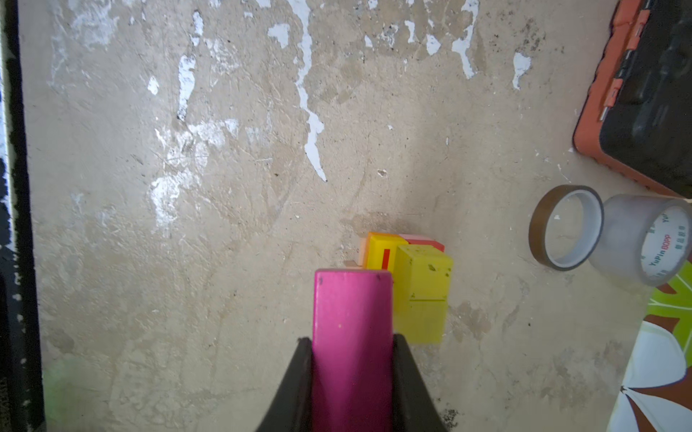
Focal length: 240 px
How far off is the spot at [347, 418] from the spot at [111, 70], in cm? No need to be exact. 24 centimetres
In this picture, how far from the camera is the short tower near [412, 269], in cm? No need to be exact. 16 centimetres
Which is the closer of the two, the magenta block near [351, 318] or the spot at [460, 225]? the magenta block near [351, 318]
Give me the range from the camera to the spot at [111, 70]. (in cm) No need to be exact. 16 centimetres
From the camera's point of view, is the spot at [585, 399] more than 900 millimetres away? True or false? false
